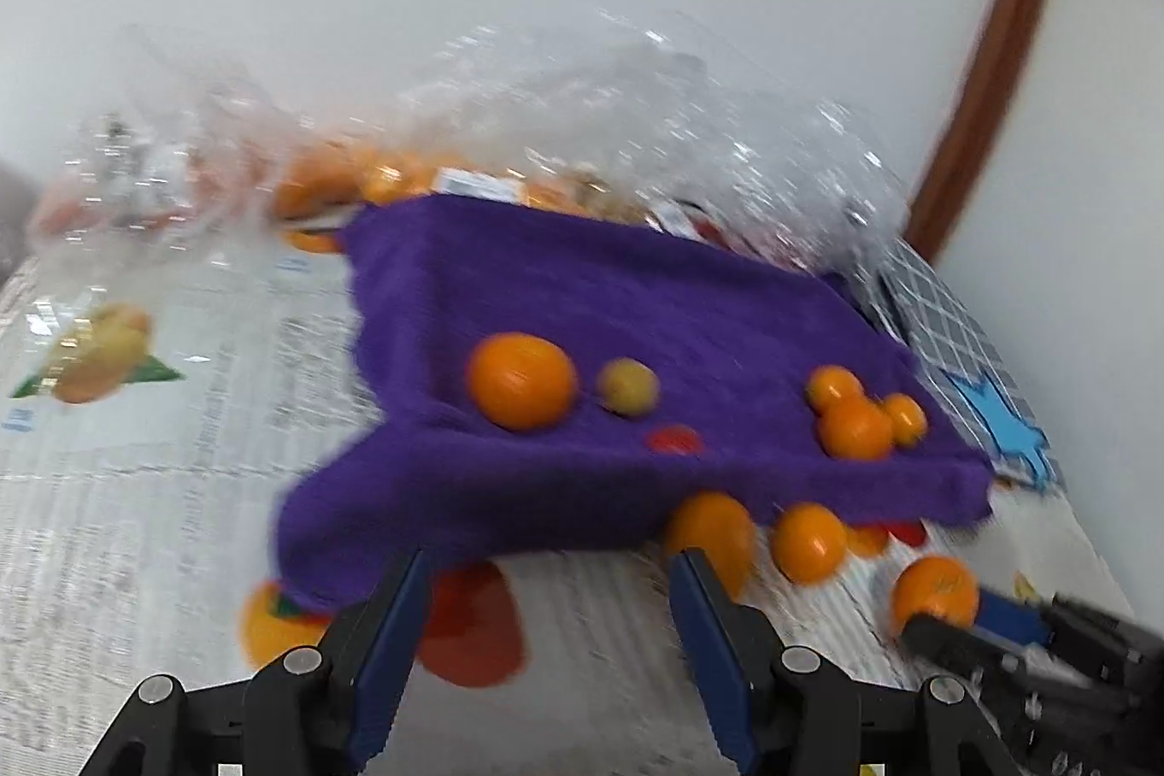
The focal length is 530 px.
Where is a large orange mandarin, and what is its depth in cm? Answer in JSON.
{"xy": [524, 380], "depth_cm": 19.3}
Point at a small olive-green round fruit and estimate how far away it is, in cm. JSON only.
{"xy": [628, 388], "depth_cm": 22.3}
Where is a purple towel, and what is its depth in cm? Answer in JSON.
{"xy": [732, 334], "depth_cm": 33.1}
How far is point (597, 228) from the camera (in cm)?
32.3
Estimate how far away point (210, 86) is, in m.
0.212
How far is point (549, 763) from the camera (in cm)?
12.0
